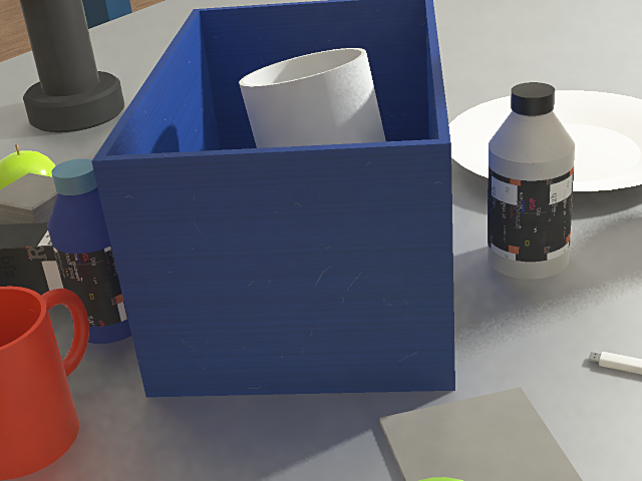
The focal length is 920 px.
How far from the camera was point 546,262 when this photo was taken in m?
0.68

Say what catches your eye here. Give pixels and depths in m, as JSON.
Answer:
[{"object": "plug", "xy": [629, 364], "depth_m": 0.578}, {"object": "bottle", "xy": [530, 187], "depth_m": 0.645}]

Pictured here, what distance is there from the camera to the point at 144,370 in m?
0.59

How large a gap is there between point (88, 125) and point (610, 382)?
65.7 cm

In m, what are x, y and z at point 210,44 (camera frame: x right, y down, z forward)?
(-0.094, -0.167, 0.782)

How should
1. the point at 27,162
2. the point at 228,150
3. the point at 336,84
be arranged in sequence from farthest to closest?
the point at 27,162
the point at 336,84
the point at 228,150

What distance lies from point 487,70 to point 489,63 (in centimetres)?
2.4

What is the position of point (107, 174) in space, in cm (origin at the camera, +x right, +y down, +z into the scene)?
(-12.0, -3.7, 51.9)

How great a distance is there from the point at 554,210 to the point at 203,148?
0.952 feet

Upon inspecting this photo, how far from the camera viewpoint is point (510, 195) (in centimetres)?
65.4

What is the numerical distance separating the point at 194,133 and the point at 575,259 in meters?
0.31

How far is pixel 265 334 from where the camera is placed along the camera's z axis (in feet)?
1.86

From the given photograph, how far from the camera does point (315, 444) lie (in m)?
0.55

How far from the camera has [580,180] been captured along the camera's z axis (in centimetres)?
80.2

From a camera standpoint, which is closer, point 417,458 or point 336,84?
point 417,458

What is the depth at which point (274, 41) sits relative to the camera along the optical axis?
77.7 centimetres

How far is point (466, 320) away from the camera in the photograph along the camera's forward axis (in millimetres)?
644

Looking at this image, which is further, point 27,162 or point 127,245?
point 27,162
